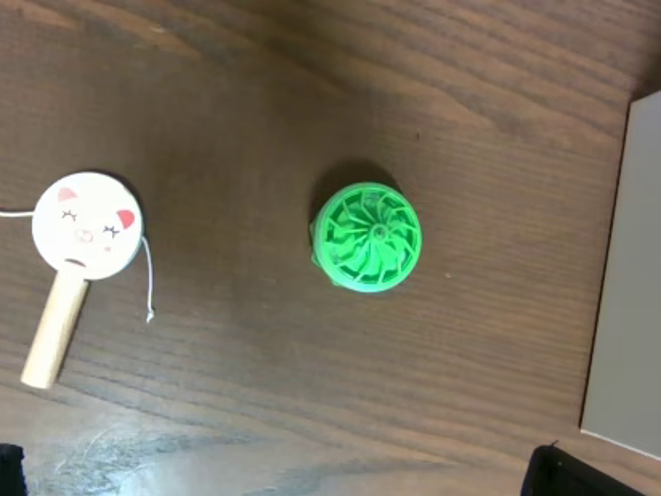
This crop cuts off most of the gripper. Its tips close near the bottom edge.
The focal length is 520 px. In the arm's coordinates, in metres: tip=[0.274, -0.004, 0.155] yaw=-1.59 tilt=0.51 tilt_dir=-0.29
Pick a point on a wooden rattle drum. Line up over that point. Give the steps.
Wooden rattle drum: pixel (79, 241)
Spot straight below the gripper: (216, 368)
Offset right in the picture ≈ -0.064 m
Offset up in the picture ≈ 0.061 m
Picture right, in the arm's axes = (cos(yaw), sin(yaw)) = (cos(-1.59), sin(-1.59)) = (-0.019, -1.000)
Picture up, in the arm's axes = (-sin(yaw), cos(yaw)) = (1.000, -0.019)
Move = offset right × picture right + offset up × picture up = -0.064 × (-0.019, -1.000) + 0.061 × (1.000, -0.019) = (0.062, 0.063) m
New position = tip + move = (0.274, -0.004) + (0.062, 0.063) = (0.336, 0.059) m
Length of the move = √(0.062² + 0.063²) = 0.088 m
Lined up before moving (within 0.02 m)? 0.088 ≥ 0.02, so no
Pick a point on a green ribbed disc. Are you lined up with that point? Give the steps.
Green ribbed disc: pixel (368, 238)
Spot straight below the gripper: (216, 368)
Offset right in the picture ≈ 0.068 m
Offset up in the picture ≈ 0.062 m
Picture right, in the arm's axes = (cos(yaw), sin(yaw)) = (cos(-1.59), sin(-1.59)) = (-0.019, -1.000)
Picture up, in the arm's axes = (-sin(yaw), cos(yaw)) = (1.000, -0.019)
Move = offset right × picture right + offset up × picture up = 0.068 × (-0.019, -1.000) + 0.062 × (1.000, -0.019) = (0.061, -0.069) m
New position = tip + move = (0.274, -0.004) + (0.061, -0.069) = (0.335, -0.073) m
Length of the move = √(0.061² + (-0.069)²) = 0.092 m
Lined up (within 0.02 m)? 0.092 ≥ 0.02, so no
